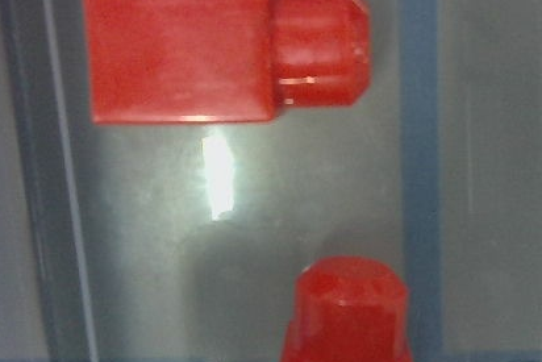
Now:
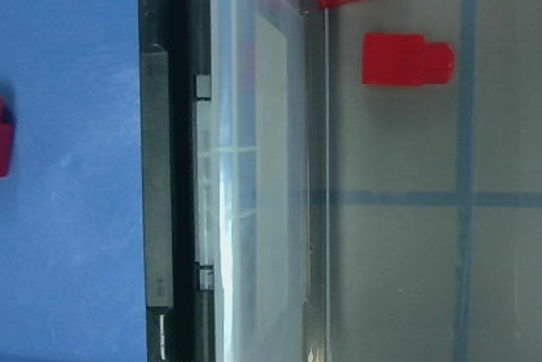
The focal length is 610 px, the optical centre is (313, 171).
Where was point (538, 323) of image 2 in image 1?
out of view
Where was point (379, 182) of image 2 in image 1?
[220, 338]
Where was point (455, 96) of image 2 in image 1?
[395, 124]
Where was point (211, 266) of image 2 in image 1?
out of view
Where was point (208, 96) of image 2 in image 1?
out of view
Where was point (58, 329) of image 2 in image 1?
out of view
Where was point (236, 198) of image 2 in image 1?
out of view
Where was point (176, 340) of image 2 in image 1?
out of view
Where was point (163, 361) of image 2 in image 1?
out of view
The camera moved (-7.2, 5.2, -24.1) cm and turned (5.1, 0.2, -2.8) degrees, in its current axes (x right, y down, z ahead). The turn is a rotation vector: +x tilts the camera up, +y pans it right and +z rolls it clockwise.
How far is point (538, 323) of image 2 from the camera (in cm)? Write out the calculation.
Match in image 1: out of view, so can't triangulate
Depth ~ 40.5 cm
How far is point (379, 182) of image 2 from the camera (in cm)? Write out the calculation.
Match in image 1: (220, 338)
Lens distortion: small
Without the rotation = (220, 338) rotated by (-5.1, -0.2, 2.8) degrees = (205, 393)
Disparity in y = 393 - 182 = 211 px
Pixels from centre = 393 - 171 = 222 px
Depth = (focal length * move down - pixels from centre * move ahead) / disparity = (610 * 5.2 - 222 * (-24.1)) / 211 = (3172 - (-5350.2)) / 211 = 8522.2 / 211 = 40.4 cm
